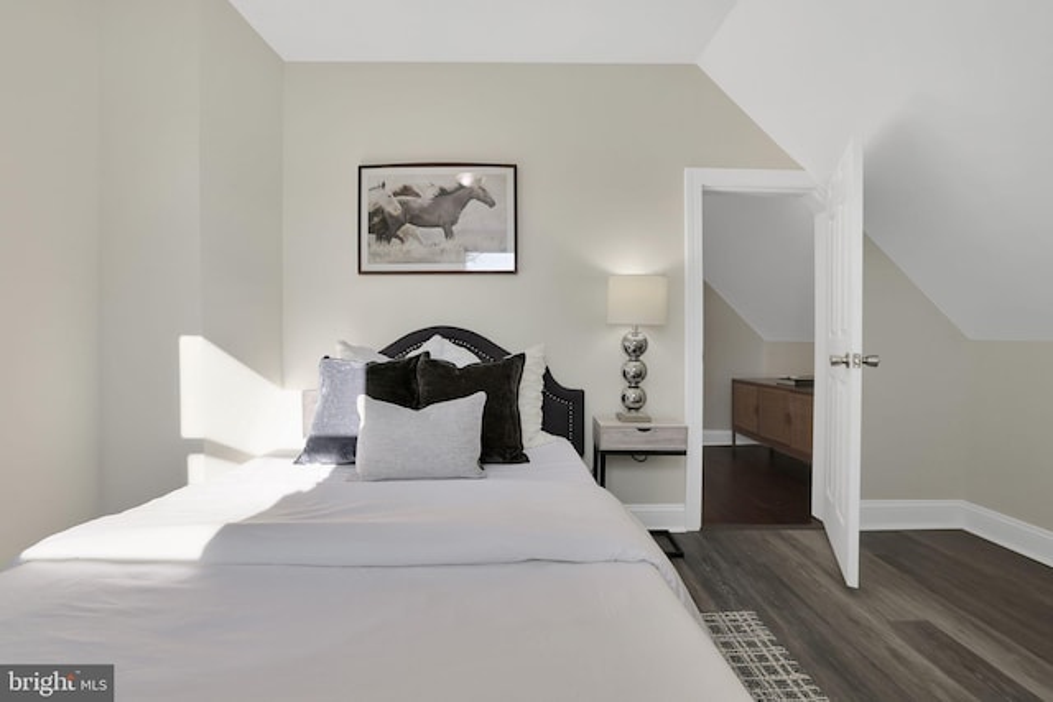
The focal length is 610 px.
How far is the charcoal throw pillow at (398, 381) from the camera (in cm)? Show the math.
Opposite edges: (364, 381), (418, 381)
Physical size ≈ 24.0 cm
Size in pixels = 418 − 364 = 54 px
Distance from the camera = focal length × physical size / size in pixels = 610 × 24.0 / 54 = 271.1 cm
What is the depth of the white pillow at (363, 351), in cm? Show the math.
Opposite edges: (335, 346), (389, 360)
Physical size ≈ 28.8 cm
Size in pixels = √((389 − 335)² + (360 − 346)²) = 56 px
Distance from the camera = focal length × physical size / size in pixels = 610 × 28.8 / 56 = 313.7 cm
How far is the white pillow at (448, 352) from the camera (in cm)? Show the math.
Opposite edges: (419, 347), (480, 361)
Physical size ≈ 34.1 cm
Size in pixels = √((480 − 419)² + (361 − 347)²) = 63 px
Distance from the camera = focal length × physical size / size in pixels = 610 × 34.1 / 63 = 330.2 cm
